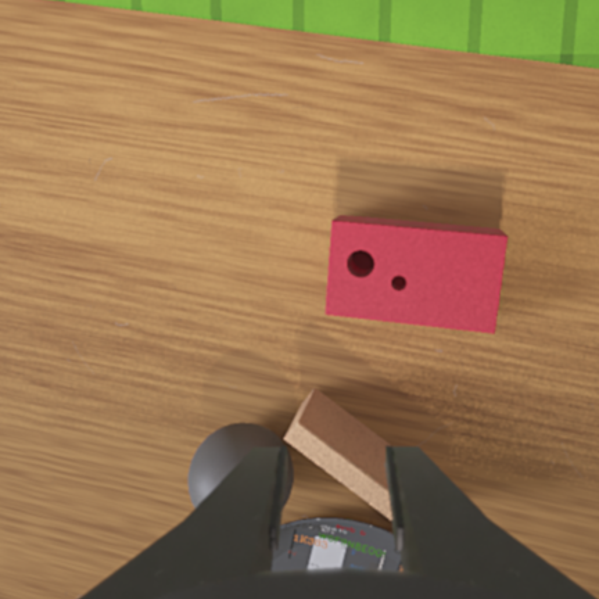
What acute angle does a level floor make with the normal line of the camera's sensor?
72°.

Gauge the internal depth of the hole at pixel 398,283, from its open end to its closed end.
1.0 cm.

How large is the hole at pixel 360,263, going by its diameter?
1.4 cm.

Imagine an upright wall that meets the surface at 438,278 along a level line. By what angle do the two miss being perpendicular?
0°.

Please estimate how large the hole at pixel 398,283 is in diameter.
0.8 cm.

